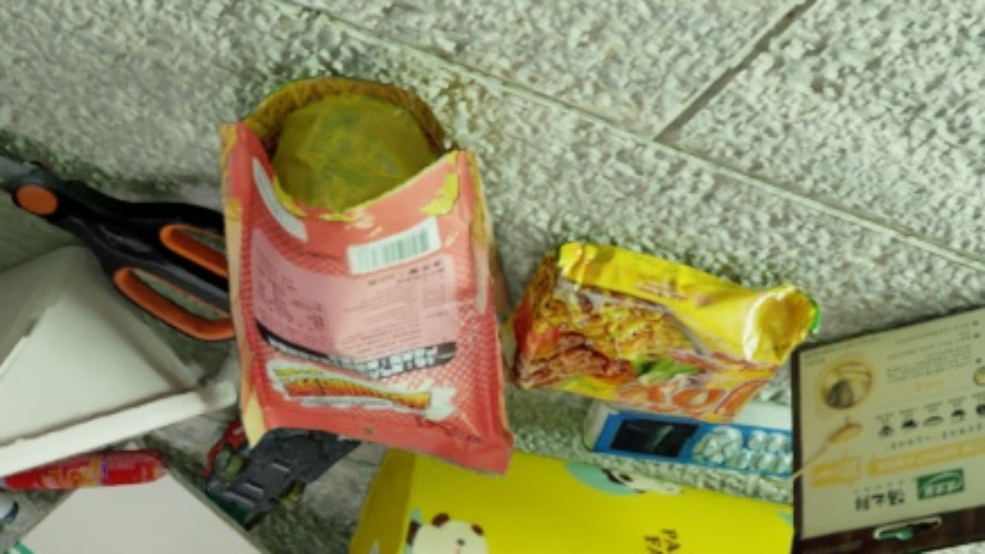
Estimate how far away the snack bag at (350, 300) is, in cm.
90.1
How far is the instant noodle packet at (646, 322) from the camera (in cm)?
96.6
